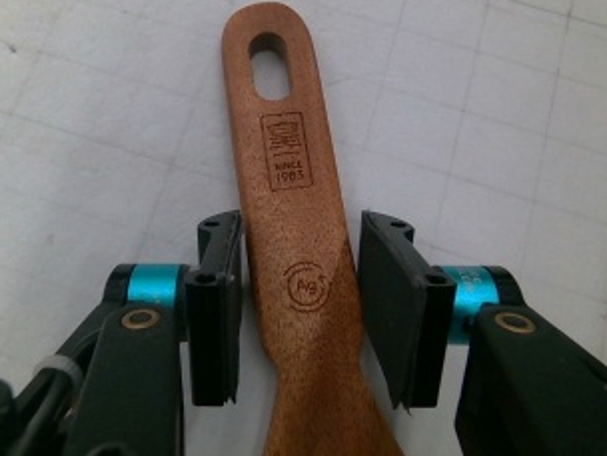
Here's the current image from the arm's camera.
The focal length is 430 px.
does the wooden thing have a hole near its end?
yes, an oval one
Determine the distance from the wooden spatula @ (298, 249) to the spot at (508, 253).
5.9 cm.
What is the distance between the camera and the spot at (198, 289)?
6.7 cm.
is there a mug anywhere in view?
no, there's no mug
Is it more than 4.2 cm from the camera to the wooden spatula @ (298, 249)?
Yes.
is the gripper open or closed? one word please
open
